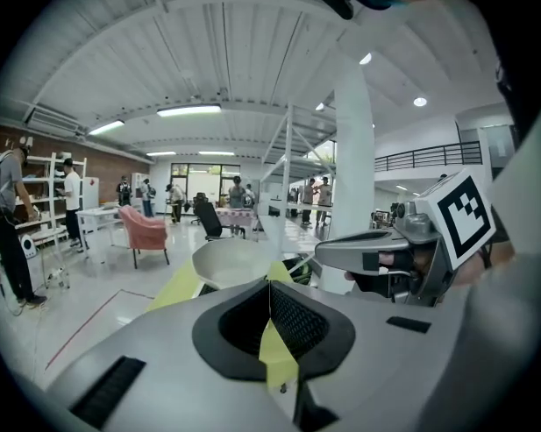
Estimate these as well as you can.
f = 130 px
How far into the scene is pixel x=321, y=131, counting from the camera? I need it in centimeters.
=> Around 125.7 centimeters.
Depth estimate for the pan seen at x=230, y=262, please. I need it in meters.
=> About 0.564 meters from the camera.
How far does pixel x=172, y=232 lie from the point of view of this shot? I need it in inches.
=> It's about 120.4 inches away.
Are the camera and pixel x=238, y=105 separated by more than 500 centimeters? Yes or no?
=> no
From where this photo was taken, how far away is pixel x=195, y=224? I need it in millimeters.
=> Its depth is about 4136 millimeters.
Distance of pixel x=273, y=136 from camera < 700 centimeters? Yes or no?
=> yes
